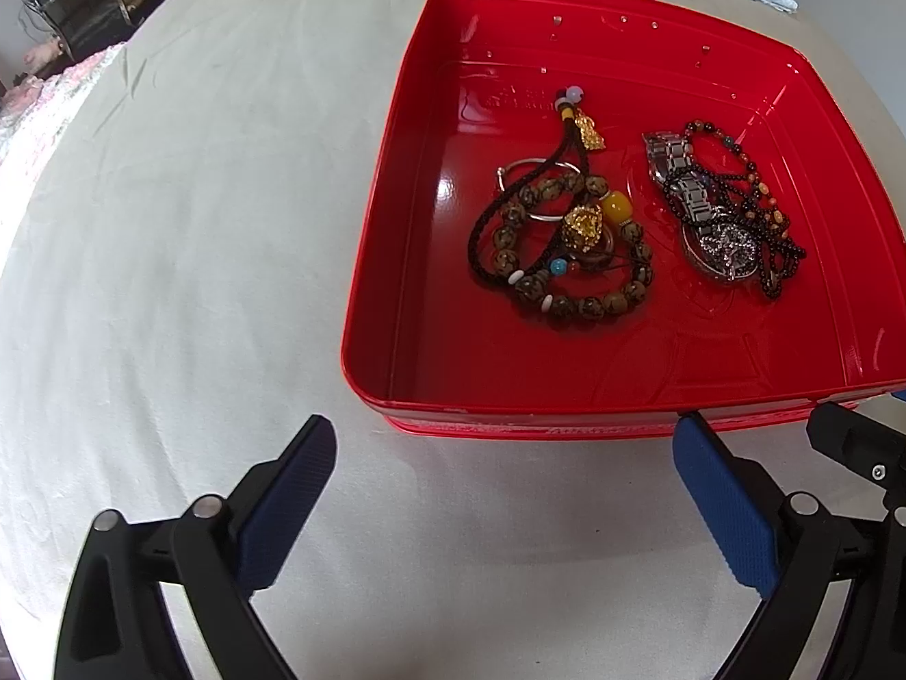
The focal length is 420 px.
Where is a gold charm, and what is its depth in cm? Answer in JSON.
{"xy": [581, 227], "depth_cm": 18.1}
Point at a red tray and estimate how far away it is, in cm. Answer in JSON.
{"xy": [437, 350], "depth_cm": 17.2}
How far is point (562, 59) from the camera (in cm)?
24.2
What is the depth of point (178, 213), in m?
0.19
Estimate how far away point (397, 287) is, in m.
0.17
